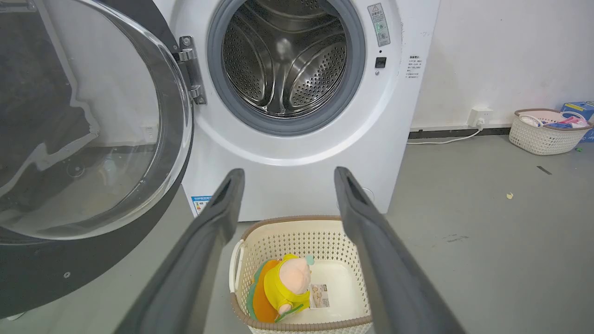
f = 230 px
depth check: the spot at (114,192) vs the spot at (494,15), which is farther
spot at (494,15)
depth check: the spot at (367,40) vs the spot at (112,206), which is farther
spot at (367,40)
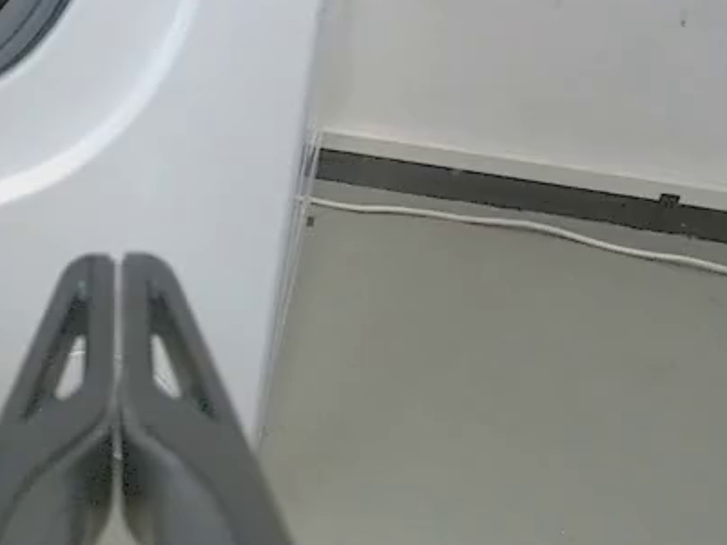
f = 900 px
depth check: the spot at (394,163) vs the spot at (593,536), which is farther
spot at (394,163)
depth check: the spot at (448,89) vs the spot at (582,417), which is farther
spot at (448,89)
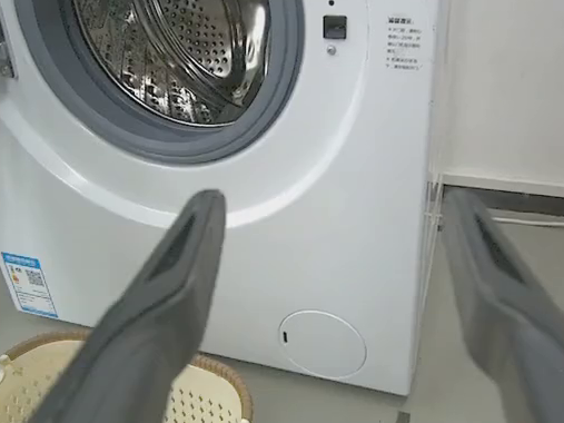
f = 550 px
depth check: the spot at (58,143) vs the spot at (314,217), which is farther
spot at (58,143)
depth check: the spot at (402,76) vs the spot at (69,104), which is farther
spot at (69,104)
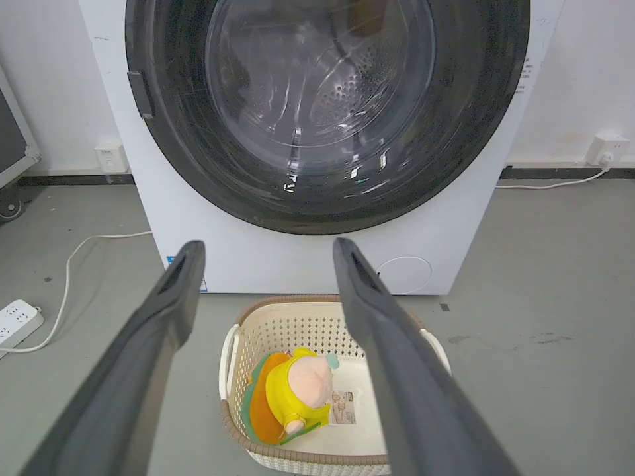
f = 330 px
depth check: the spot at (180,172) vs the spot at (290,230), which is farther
spot at (290,230)
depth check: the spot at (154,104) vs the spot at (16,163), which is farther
spot at (16,163)
